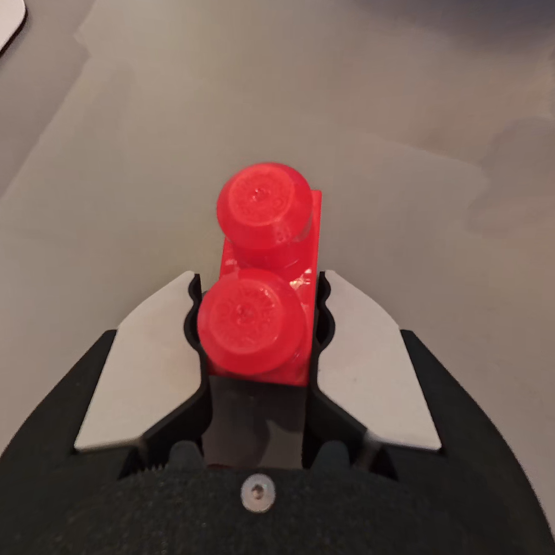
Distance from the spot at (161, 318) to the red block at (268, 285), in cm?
4.6cm
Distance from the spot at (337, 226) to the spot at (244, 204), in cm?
10.1cm
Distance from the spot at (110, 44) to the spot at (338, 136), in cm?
17.4cm
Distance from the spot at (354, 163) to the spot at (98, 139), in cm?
16.2cm
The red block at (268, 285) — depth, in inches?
2.7in
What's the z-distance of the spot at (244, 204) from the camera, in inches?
3.0in
